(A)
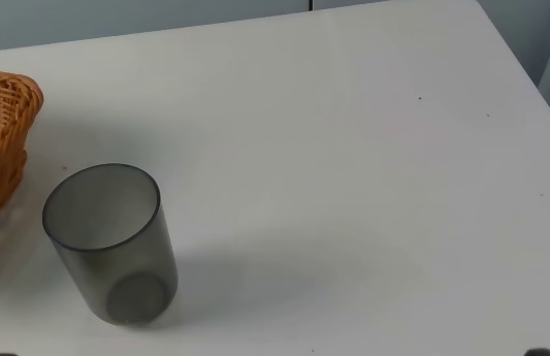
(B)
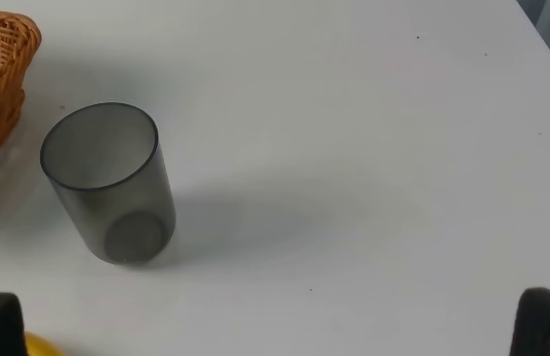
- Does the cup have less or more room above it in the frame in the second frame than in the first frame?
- Less.
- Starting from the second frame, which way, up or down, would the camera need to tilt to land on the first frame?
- Up.
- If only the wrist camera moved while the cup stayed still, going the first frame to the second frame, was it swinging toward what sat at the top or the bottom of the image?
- The bottom.
